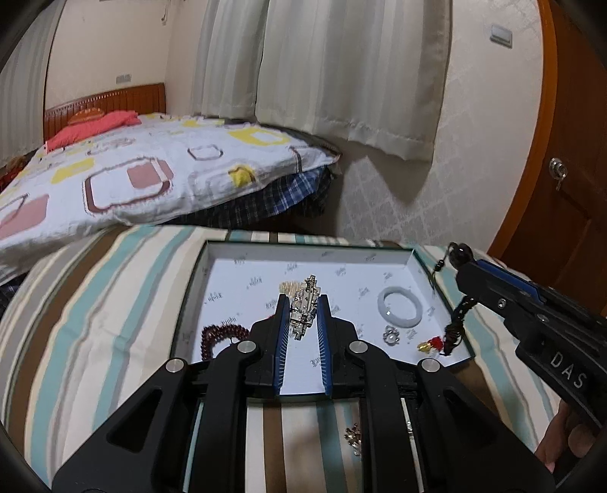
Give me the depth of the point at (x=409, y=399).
~61 mm
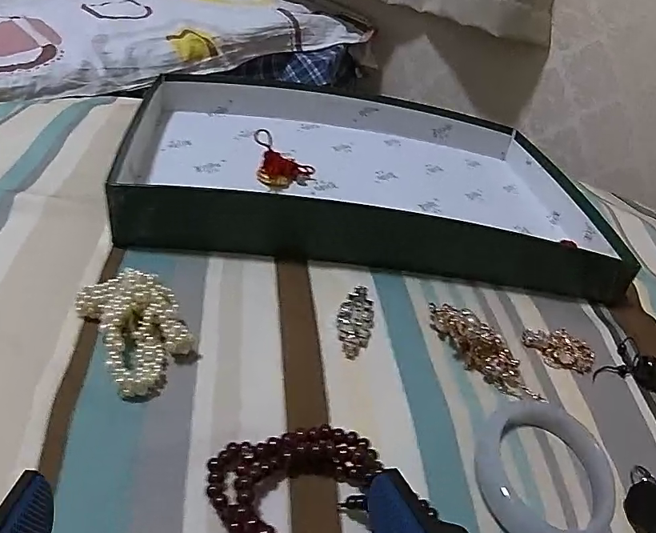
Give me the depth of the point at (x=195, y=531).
~125 mm
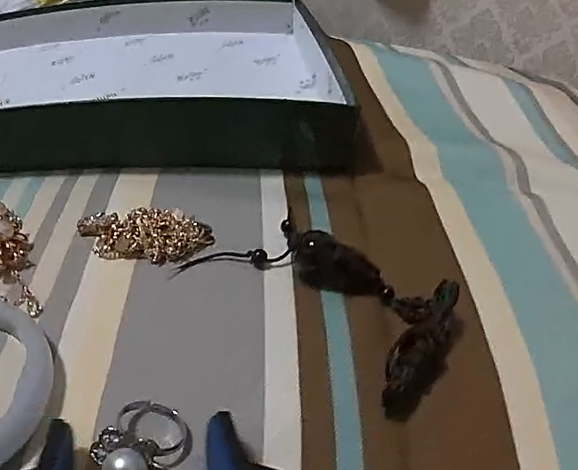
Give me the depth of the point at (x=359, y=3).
~887 mm
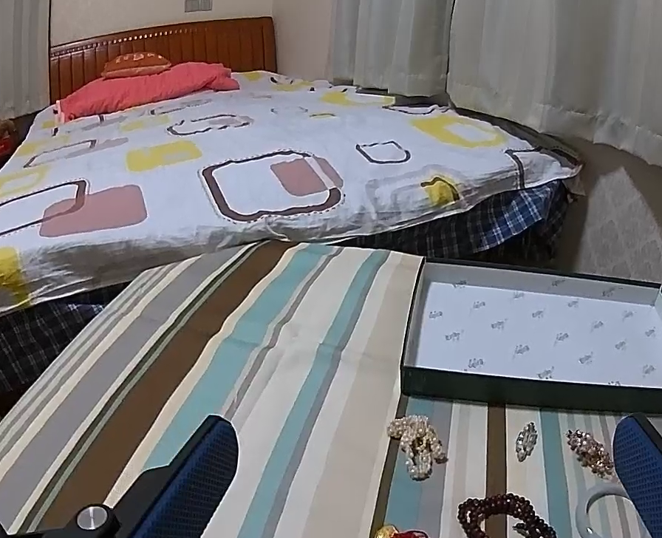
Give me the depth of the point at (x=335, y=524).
~293 mm
